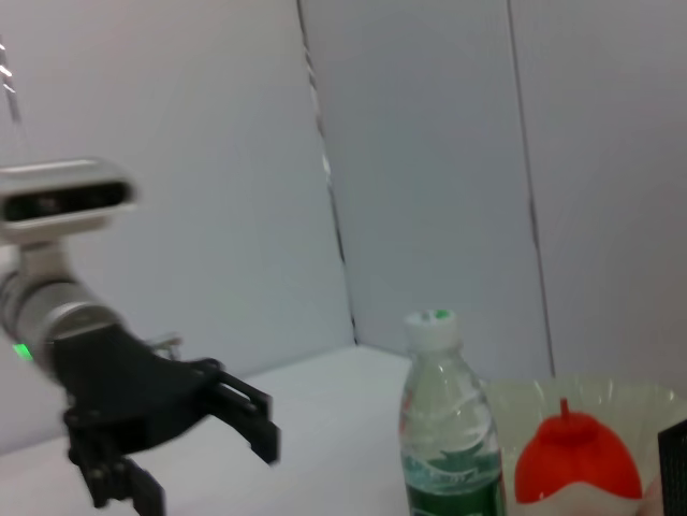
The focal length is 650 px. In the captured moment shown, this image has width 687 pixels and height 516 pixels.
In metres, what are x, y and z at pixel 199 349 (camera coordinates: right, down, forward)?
(-0.211, 0.125, 0.907)

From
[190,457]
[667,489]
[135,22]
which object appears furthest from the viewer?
[135,22]

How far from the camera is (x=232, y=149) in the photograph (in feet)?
2.979

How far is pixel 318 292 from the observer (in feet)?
3.248

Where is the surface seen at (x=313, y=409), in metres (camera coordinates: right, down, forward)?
(-0.044, 0.177, 0.774)

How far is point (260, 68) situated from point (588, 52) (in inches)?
19.45

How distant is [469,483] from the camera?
1.219 ft

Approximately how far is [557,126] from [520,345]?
0.245 m

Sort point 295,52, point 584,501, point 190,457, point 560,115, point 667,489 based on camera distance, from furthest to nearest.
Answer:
1. point 295,52
2. point 190,457
3. point 560,115
4. point 584,501
5. point 667,489

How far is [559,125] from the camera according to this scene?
608mm

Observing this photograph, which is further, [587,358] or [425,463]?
[587,358]

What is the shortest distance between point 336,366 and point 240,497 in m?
0.362

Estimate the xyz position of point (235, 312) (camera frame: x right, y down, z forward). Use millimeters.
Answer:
(-165, 75, 929)

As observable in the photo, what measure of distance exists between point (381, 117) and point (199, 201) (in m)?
0.273

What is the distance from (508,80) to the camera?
64.7 cm

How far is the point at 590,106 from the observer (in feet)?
1.886

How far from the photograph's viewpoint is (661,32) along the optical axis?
0.506m

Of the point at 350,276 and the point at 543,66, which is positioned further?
the point at 350,276

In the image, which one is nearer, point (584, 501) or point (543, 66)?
point (584, 501)

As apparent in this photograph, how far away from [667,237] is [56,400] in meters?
0.719

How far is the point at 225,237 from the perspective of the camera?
0.914 metres

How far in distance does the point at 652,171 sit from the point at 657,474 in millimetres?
239

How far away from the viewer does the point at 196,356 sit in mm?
907
